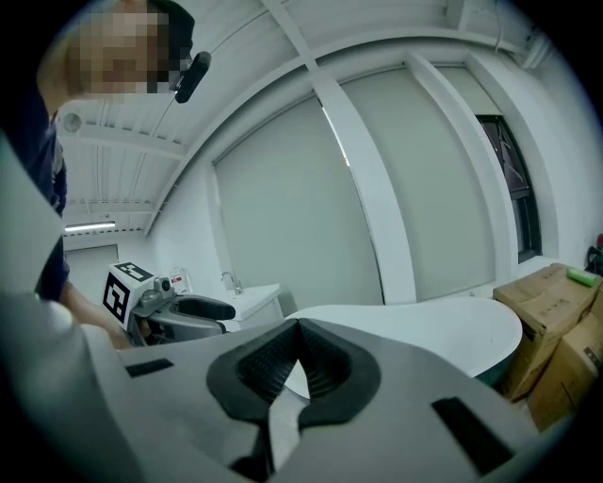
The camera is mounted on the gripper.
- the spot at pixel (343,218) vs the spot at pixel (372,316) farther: The spot at pixel (343,218).
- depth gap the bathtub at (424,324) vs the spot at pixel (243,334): 566mm.
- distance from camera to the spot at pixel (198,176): 1519mm.
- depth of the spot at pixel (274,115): 1156mm.
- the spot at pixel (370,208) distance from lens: 831mm.
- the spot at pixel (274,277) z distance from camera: 1333mm.
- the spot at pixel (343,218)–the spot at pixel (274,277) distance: 820mm.
